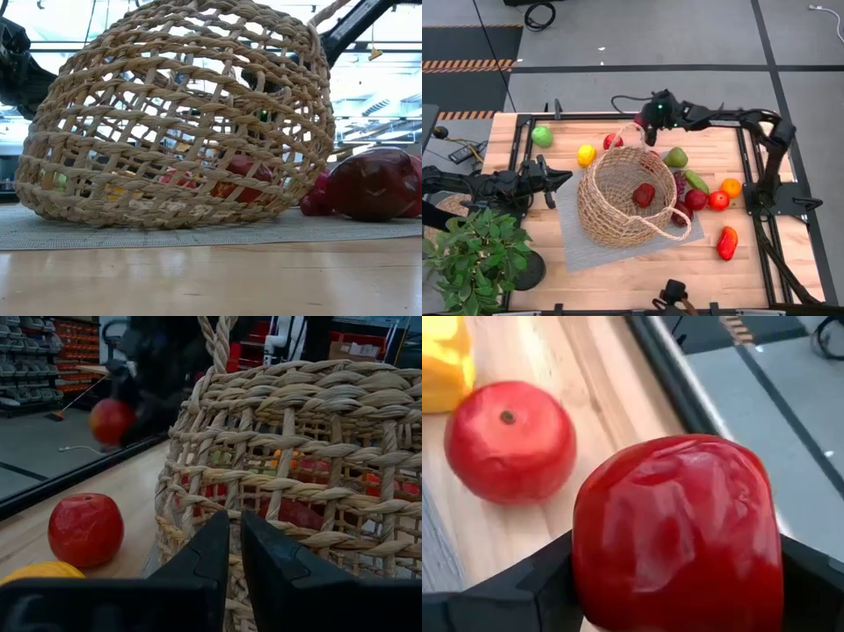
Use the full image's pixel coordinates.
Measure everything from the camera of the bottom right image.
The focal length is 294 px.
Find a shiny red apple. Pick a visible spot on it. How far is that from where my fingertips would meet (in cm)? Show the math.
Where the fingertips would meet: pixel (673, 530), depth ≈ 10.9 cm
Shiny red apple: pixel (676, 538), depth ≈ 6.8 cm
Ahead = object depth - fingertip depth = 6.8 - 10.9 = -4.1 cm
Right of the fingertips ≈ -0.3 cm
Down from the fingertips ≈ -0.5 cm
Straight-line distance = √(ahead² + right² + down²) = √((-4.1)² + (-0.3)² + (-0.5)²) = 4.1 cm
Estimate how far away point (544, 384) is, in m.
0.26
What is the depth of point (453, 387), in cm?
21.5
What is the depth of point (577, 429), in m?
0.24
